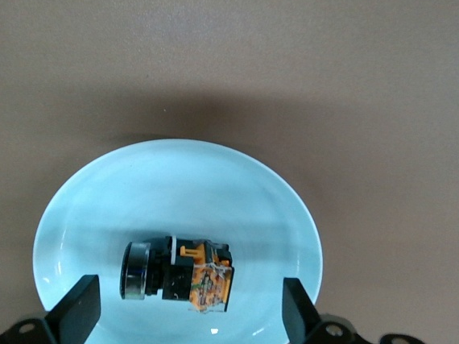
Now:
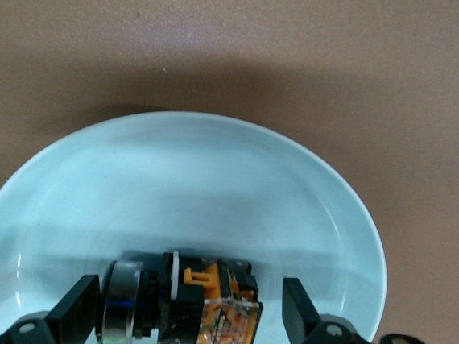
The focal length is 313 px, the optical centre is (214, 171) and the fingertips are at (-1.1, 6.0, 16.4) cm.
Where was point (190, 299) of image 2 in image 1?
[184, 264]
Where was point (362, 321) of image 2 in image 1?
[310, 280]
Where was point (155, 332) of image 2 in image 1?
[160, 291]
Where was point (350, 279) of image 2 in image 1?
[299, 251]
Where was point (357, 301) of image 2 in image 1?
[306, 266]
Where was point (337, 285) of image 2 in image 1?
[291, 256]
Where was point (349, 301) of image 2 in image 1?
[301, 266]
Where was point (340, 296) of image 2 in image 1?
[294, 262]
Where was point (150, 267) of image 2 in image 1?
[156, 246]
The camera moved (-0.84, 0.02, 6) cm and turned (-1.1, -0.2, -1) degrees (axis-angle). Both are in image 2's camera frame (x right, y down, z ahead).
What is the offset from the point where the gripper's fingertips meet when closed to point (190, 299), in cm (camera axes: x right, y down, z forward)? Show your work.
In image 1: (184, 264)
Lens distortion: small
Without the rotation = (184, 264) rotated by (1.1, 0.2, 1) degrees = (184, 257)
Shift in y = 257 − 299 = -42 px
Pixels from centre = 257 − 171 = 86 px
Depth = (focal length × move down − pixels from centre × move ahead) ÷ shift = (313 × 0.02 − 86 × 6) ÷ (-42) = (6.26 − 516) ÷ (-42) = -509.74 ÷ (-42) = 12.1 cm
Right of the camera = (x − centre x) × depth ÷ focal length = (190 − 214) × 12.1 ÷ 313 = -0.9 cm
Down from the camera = (y − centre y) × depth ÷ focal length = (299 − 171) × 12.1 ÷ 313 = 4.9 cm
Offset = (right, down, depth) − fingertips = (-0.9, 4.9, 12.1) − (-1.1, 6.0, 16.4) = (0.2, -1.1, -4.3) cm
Between the fingers? maybe
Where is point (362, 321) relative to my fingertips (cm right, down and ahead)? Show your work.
In image 1: (310, 280)
Lens distortion: small
Without the rotation = (310, 280) rotated by (1.1, 0.2, 1) degrees = (309, 275)
Shift in x = 309 − 362 = -53 px
Pixels from centre = 309 − 214 = 95 px
Depth = (focal length × move right − pixels from centre × move ahead) ÷ shift = (313 × (-0.84) − 95 × 6) ÷ (-53) = (-262.92 − 570) ÷ (-53) = -832.92 ÷ (-53) = 15.7 cm
Right of the camera = (x − centre x) × depth ÷ focal length = (362 − 214) × 15.7 ÷ 313 = 7.4 cm
Down from the camera = (y − centre y) × depth ÷ focal length = (321 − 171) × 15.7 ÷ 313 = 7.5 cm
Offset = (right, down, depth) − fingertips = (7.4, 7.5, 15.7) − (-1.1, 6.0, 16.4) = (8.5, 1.5, -0.7) cm
Between the fingers? no
